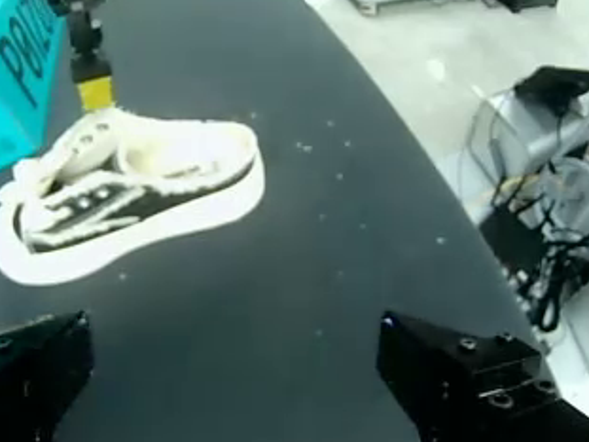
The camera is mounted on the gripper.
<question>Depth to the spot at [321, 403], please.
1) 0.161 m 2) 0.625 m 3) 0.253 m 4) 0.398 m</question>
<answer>3</answer>
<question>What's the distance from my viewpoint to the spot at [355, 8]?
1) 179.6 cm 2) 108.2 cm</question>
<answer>1</answer>
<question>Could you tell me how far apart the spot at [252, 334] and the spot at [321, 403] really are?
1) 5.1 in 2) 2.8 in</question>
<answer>2</answer>
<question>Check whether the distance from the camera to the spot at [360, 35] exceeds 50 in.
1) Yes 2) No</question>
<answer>1</answer>
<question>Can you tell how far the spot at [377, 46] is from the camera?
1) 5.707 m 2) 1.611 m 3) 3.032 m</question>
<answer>2</answer>
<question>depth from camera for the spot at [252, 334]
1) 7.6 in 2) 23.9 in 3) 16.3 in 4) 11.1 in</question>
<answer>4</answer>
